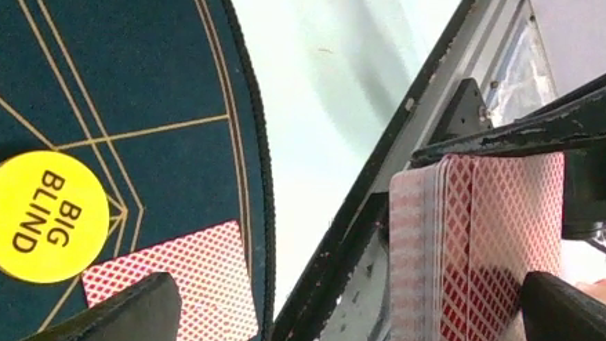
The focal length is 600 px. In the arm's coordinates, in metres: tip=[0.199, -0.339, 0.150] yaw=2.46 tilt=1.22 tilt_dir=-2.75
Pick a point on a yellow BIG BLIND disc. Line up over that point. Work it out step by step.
Yellow BIG BLIND disc: at (42, 206)
Spot straight below the gripper: (343, 281)
Gap right in the picture ~ -0.012 m
Gap up in the picture ~ 0.026 m
Picture right, in the arm's axes = (cos(yaw), sin(yaw)) = (cos(2.46), sin(2.46)) = (-0.777, 0.630)
Picture up, in the arm's axes = (-sin(yaw), cos(yaw)) = (-0.630, -0.777)
Move = gap right * picture right + gap up * picture up = -0.012 * (-0.777, 0.630) + 0.026 * (-0.630, -0.777) = (-0.007, -0.028) m
Goal = tip + move = (0.199, -0.339) + (-0.007, -0.028) = (0.192, -0.367) m
Length of the move = sqrt((-0.007)**2 + (-0.028)**2) = 0.029 m
Lined up already (within 0.02 m)? 0.029 >= 0.02, so no
